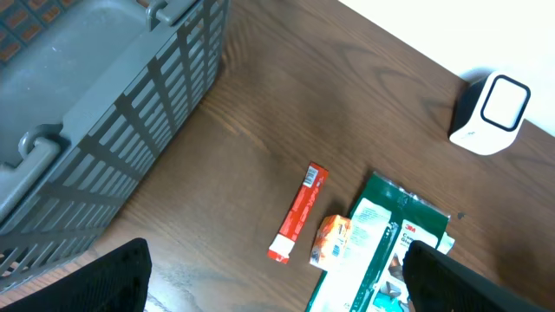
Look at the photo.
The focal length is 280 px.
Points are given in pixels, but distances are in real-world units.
**How much is the distance from the point at (349, 293) to the point at (156, 45)?**
about 15.3 inches

**Find the depth of the point at (420, 223).**
about 16.6 inches

**How much distance separates the camera from the point at (349, 293)?**
about 15.7 inches

**Straight-line distance, the point at (516, 130) to the point at (535, 105)?**
about 4.7 inches

**i need the depth for the point at (156, 45)**
about 8.3 inches

**what depth is the point at (343, 16) at**
about 21.7 inches

